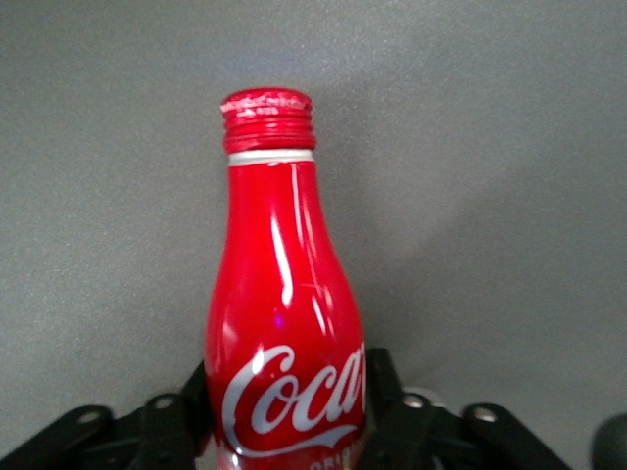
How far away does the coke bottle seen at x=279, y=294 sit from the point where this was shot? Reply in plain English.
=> I'd say 4.2 inches.
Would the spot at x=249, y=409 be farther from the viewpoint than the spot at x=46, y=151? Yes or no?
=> No.
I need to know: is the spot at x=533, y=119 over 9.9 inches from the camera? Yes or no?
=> No.
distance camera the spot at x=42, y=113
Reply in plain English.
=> Roughly 5.6 inches.
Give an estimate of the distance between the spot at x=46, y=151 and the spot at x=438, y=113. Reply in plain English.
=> roughly 6.0 inches
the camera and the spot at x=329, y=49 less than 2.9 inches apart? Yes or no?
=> No.
